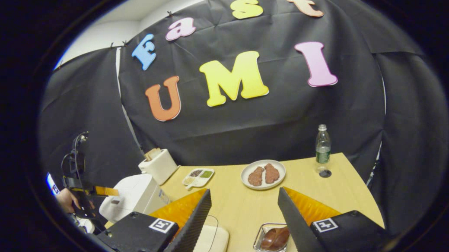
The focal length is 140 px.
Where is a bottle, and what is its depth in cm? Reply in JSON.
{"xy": [323, 140], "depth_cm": 44.8}
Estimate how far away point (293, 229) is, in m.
0.08
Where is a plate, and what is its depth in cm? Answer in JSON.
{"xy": [260, 163], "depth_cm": 67.4}
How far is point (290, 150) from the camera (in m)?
0.76
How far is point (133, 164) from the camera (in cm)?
77.9
